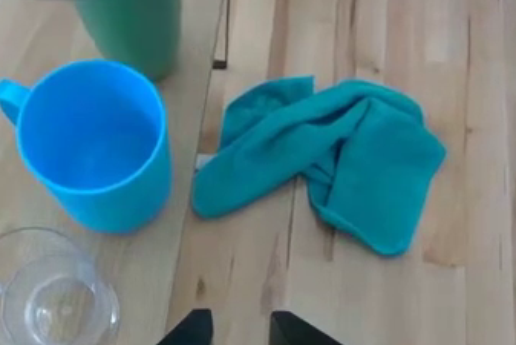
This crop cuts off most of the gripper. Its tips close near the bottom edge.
Prompt: lateral offset of the blue mug from the end effector's fingertips. Measure in m. Answer in a sentence.
Response: Centering the tool tip on the blue mug calls for a sideways translation of 0.084 m left.

Prompt: In the eye-in-hand camera, how far vertically is the blue mug from the gripper's approach line? Measure in m. Answer in a sentence.
Response: In the end effector frame, the vertical misalignment between the approach axis and the blue mug is 0.007 m up.

Prompt: Tell me whether the jaws would still fall short of the blue mug once pushed 0.1 m along their axis.
Response: Yep.

